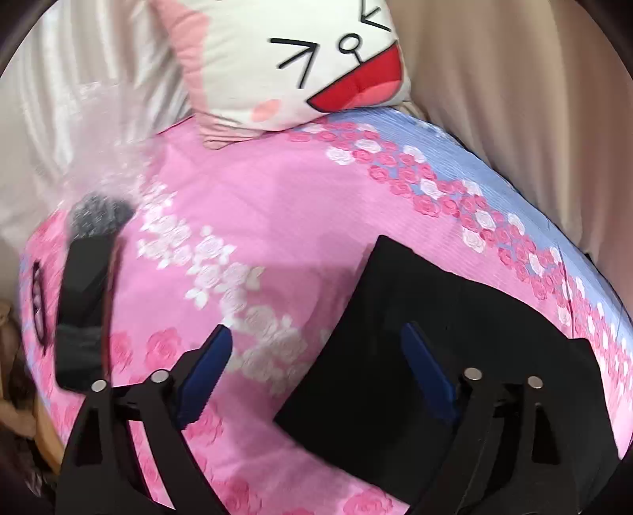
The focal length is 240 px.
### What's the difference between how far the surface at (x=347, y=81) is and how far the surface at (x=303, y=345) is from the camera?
around 106 millimetres

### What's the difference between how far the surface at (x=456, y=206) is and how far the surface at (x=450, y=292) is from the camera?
around 98 millimetres

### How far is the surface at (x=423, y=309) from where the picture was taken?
around 168 millimetres

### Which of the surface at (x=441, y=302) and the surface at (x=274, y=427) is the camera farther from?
the surface at (x=441, y=302)

